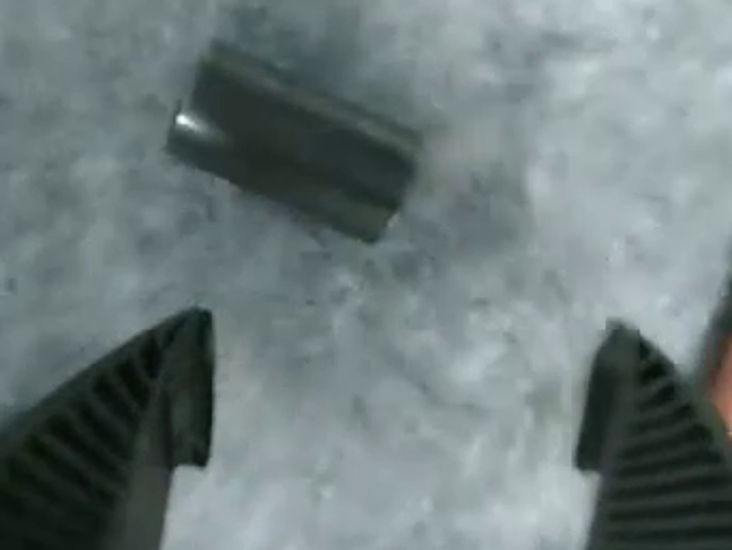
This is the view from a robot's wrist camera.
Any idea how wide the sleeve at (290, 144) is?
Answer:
around 17 mm
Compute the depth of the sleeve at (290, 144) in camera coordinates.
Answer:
around 137 mm
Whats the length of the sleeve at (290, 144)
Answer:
around 35 mm
